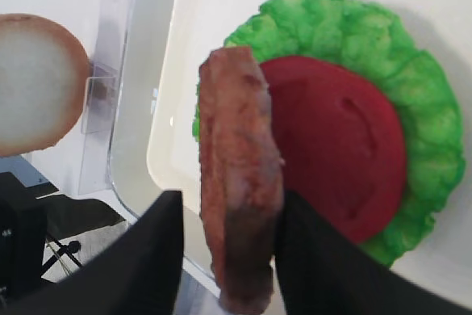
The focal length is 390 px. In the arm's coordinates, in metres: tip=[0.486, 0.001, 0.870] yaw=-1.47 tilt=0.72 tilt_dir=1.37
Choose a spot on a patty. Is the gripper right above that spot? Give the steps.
Patty: pixel (239, 188)
Going straight down, the gripper lands at: (228, 215)
Error right in the picture: about 0.012 m
Error up in the picture: about 0.014 m
Picture right, in the arm's axes = (cos(yaw), sin(yaw)) = (cos(-1.47), sin(-1.47)) = (0.101, -0.995)
Picture up, in the arm's axes = (-sin(yaw), cos(yaw)) = (0.995, 0.101)
Move = error right * picture right + error up * picture up = 0.012 * (0.101, -0.995) + 0.014 * (0.995, 0.101) = (0.015, -0.011) m
Goal = tip + move = (0.486, 0.001) + (0.015, -0.011) = (0.501, -0.010) m
Distance to move = sqrt(0.015^2 + (-0.011)^2) = 0.019 m
Lined up (within 0.02 m)? 0.019 < 0.02, so yes
